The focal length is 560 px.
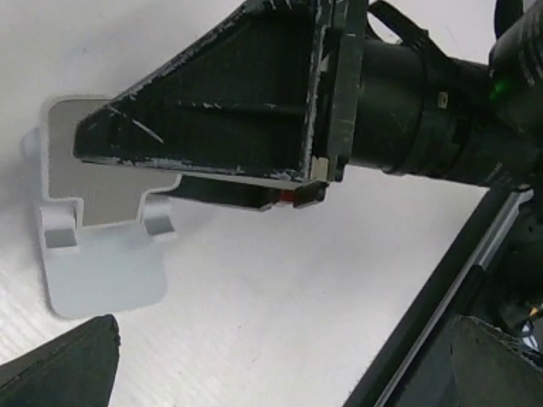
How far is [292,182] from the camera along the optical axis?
0.648 feet

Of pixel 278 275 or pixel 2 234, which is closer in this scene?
pixel 2 234

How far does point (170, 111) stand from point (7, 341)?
0.174 meters

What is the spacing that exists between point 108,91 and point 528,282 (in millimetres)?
408

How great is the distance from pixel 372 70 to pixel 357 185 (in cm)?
23.5

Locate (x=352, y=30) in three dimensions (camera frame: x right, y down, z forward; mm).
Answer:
(28, -59, 197)

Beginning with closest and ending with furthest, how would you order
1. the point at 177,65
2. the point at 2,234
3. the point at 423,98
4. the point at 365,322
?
the point at 177,65 → the point at 423,98 → the point at 2,234 → the point at 365,322

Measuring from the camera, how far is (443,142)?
241 millimetres

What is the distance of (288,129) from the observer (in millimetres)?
197

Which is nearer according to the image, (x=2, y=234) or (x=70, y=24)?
(x=2, y=234)

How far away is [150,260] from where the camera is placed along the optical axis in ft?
1.126

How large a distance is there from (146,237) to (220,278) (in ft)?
0.187

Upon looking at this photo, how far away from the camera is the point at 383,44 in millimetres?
238

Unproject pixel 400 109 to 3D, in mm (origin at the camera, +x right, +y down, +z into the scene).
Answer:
(54, -38, 234)

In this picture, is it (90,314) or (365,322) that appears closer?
(90,314)

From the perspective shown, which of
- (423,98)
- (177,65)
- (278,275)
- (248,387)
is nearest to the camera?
(177,65)

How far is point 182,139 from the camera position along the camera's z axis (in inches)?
7.66

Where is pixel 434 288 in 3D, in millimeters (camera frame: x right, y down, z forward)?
(146, 76, 490)

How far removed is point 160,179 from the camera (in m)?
0.273

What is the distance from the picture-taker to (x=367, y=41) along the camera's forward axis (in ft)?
0.770

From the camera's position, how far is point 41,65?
334 millimetres

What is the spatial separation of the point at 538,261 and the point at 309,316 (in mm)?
250

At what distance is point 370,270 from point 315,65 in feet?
0.923
